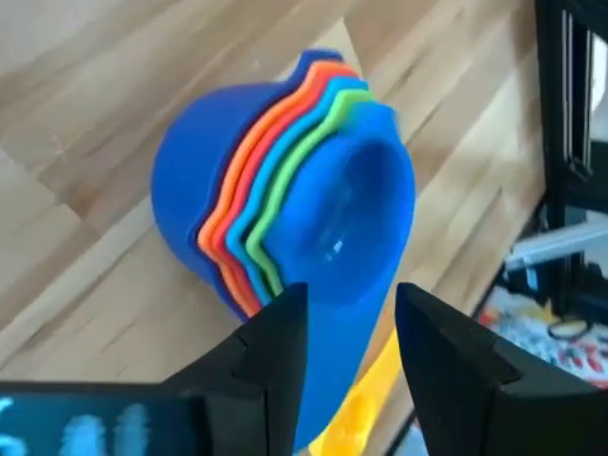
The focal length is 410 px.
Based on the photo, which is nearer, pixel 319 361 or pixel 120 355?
pixel 319 361

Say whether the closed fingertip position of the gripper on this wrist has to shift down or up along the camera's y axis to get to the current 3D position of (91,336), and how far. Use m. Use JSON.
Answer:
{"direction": "down", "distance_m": 0.020}

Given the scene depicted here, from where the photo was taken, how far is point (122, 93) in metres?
0.14

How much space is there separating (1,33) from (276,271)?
101 mm

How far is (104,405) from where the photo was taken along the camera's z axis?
35 mm

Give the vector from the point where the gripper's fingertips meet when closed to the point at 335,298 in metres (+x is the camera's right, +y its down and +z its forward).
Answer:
(-0.004, 0.003, 0.027)

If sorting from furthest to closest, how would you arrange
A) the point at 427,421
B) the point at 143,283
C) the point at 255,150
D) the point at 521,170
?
the point at 521,170, the point at 143,283, the point at 255,150, the point at 427,421

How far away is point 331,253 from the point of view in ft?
0.47

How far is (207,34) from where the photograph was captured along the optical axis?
15.5cm

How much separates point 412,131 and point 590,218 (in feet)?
1.00

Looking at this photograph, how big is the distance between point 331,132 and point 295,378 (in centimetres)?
6.5

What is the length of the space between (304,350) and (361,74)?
16.6 cm

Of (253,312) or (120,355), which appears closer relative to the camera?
(253,312)

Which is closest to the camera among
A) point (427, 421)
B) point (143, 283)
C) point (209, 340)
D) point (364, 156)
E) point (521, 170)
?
point (427, 421)

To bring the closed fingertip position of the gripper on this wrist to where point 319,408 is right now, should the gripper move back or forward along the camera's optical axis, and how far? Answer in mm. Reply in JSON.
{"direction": "forward", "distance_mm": 42}

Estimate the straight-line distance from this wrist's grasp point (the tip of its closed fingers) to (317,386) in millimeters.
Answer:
52

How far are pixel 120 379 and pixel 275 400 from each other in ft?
0.43

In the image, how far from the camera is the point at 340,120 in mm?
113

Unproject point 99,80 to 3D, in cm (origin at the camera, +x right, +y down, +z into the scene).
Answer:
(-6.6, -4.8, 13.5)

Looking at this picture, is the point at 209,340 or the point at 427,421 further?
the point at 209,340

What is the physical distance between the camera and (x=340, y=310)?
0.445 feet

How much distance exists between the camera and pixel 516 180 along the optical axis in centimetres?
39.6

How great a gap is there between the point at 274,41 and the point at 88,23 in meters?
0.07

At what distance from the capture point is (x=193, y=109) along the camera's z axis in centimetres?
13.6

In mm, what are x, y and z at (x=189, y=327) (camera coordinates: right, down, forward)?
(-51, 44, 183)

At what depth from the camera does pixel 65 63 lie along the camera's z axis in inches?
5.03

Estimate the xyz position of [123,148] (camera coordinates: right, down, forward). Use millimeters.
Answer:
(-63, -28, 146)
